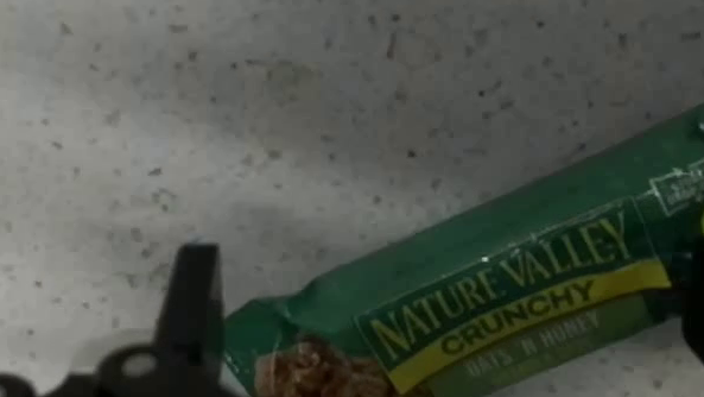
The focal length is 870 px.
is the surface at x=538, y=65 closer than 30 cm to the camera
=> yes
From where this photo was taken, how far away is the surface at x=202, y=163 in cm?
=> 20 cm
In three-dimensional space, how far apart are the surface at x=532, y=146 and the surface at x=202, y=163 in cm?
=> 8 cm
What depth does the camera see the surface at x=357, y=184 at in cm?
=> 21 cm
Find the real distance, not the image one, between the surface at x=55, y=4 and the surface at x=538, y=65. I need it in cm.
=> 11 cm
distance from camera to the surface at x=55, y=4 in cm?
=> 18 cm
